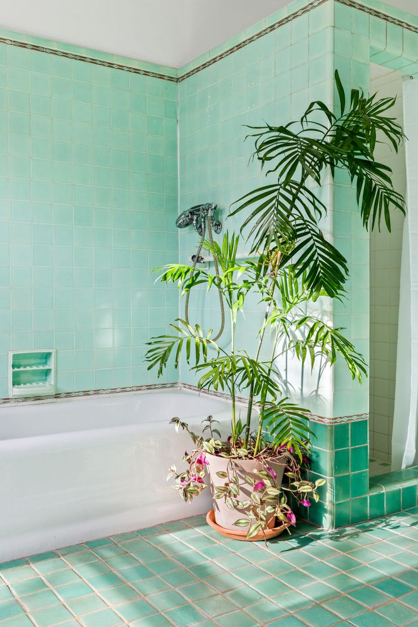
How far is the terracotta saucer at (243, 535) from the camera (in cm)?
239.1
